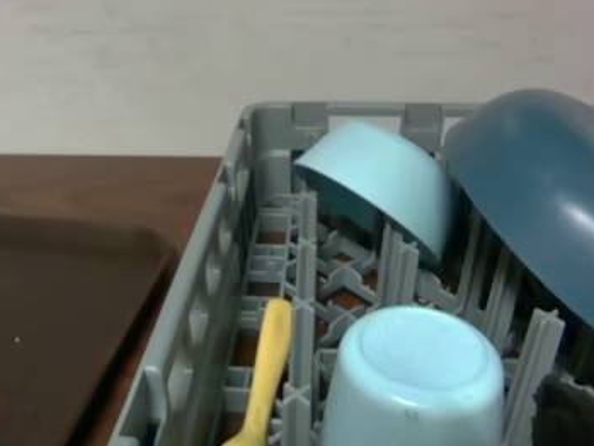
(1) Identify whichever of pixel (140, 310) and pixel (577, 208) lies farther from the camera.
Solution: pixel (140, 310)
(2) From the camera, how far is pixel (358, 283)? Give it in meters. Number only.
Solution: 0.391
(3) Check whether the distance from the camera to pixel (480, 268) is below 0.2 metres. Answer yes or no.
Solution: no
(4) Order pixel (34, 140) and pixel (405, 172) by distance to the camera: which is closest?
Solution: pixel (405, 172)
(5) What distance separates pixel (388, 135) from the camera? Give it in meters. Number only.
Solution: 0.351
